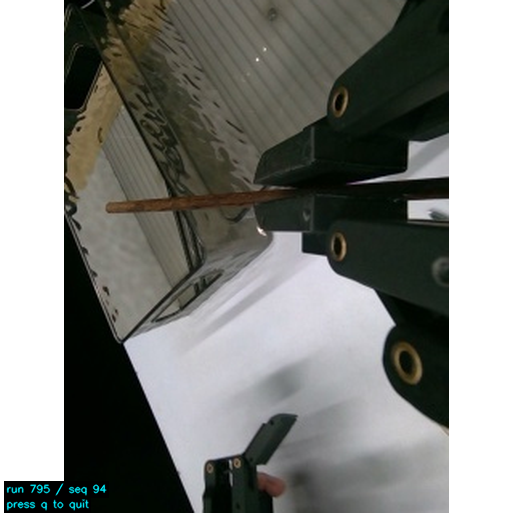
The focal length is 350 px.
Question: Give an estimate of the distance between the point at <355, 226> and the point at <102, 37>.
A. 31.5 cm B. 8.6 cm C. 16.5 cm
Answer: A

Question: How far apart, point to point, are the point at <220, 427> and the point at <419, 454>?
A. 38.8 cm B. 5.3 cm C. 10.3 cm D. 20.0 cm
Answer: D

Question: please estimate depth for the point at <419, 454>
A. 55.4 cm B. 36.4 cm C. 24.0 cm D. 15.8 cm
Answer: C

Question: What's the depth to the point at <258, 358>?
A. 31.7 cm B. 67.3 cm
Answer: A

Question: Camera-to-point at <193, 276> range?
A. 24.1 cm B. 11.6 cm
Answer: A

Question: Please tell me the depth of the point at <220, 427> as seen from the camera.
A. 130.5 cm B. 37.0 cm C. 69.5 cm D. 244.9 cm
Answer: B

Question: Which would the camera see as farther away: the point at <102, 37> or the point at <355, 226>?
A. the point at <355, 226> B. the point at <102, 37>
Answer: B

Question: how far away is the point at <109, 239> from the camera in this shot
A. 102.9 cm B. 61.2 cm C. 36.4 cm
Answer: C

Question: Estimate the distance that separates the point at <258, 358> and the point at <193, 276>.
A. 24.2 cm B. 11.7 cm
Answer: B

